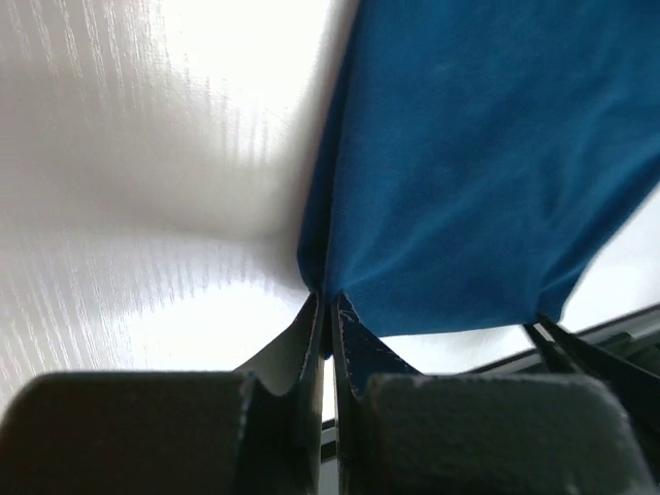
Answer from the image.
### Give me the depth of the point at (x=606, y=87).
Estimated at 18 cm.

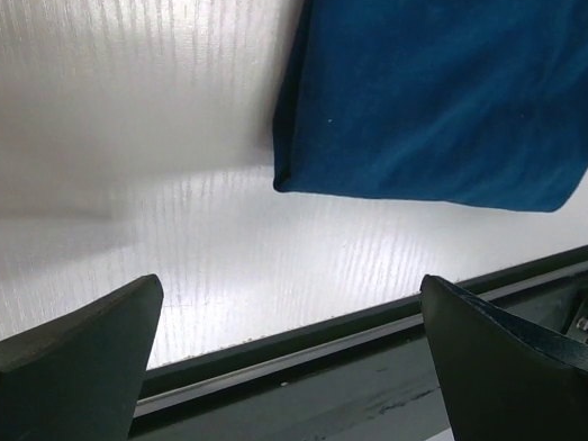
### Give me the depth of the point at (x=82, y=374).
Estimated at 9 cm.

